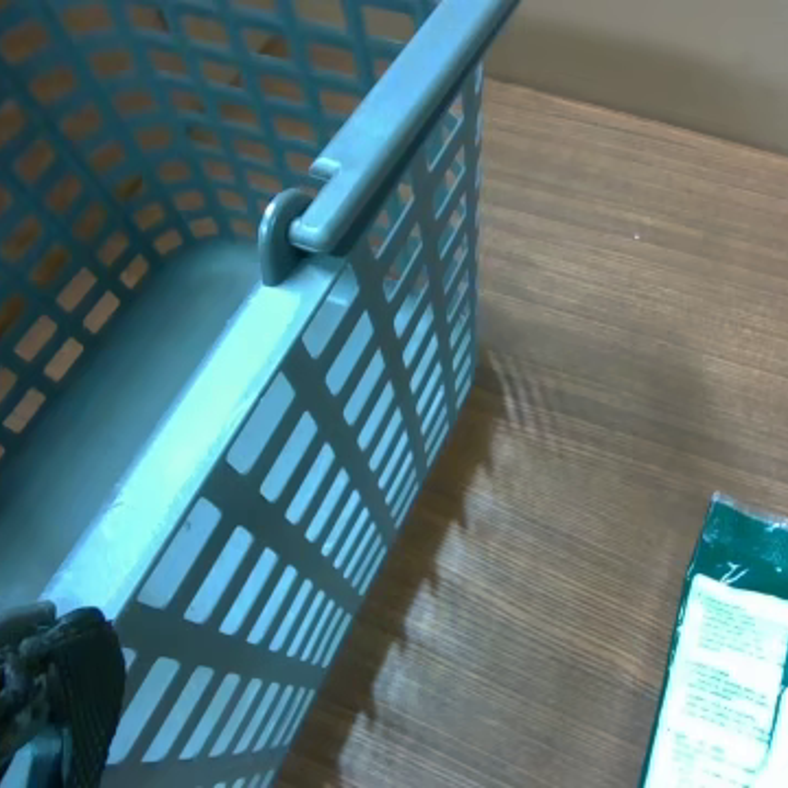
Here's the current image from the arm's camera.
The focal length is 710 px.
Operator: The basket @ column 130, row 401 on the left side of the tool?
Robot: Yes
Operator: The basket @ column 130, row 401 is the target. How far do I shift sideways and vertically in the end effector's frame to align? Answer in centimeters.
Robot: Move the gripper 21.5 cm to the left and 11.4 cm down.
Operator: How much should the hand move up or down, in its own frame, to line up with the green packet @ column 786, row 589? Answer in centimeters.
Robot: It's 17.7 cm down in the gripper's frame.
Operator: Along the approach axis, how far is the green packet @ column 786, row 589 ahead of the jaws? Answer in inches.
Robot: That'd be 8.4 in.
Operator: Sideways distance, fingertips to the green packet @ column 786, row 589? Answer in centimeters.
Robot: 15.1 cm to the right, approximately.
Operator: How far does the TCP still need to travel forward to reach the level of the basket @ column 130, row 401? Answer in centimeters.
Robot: Estimated 30.3 cm.
